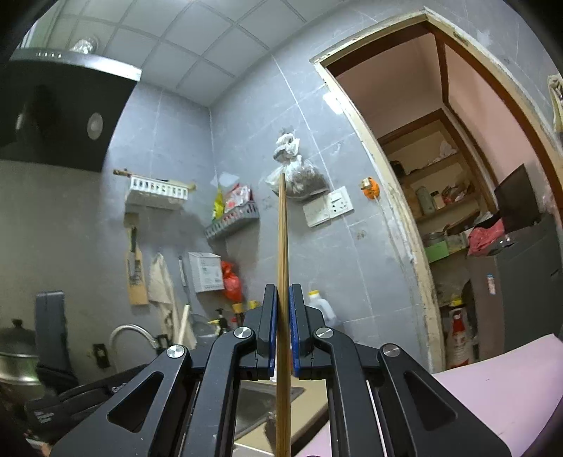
Prompt: Looking at this photo, what's the depth of pixel x=329, y=309? (in m) No need to be exact.
Response: Somewhere near 0.61 meters.

Prompt: Work out how far pixel x=422, y=117 is from the camera's viewpoint. (in m) No need to be exact.
Response: Depth: 1.45 meters.

Prompt: Give the depth of pixel x=191, y=136 relative to the camera. (in m) No need to be exact.
Response: 1.09 meters from the camera.

Prompt: Could you estimate how far pixel x=176, y=121 is from the camera? (in m) No need to be exact.
Response: Approximately 1.03 meters.

Prompt: For this image, determine the depth of pixel x=375, y=344. (in m) No need to be exact.
Response: 0.57 meters or so.

Prompt: From the camera, how far is pixel x=261, y=344? (in m) No need to be exact.
Response: About 0.07 meters from the camera.

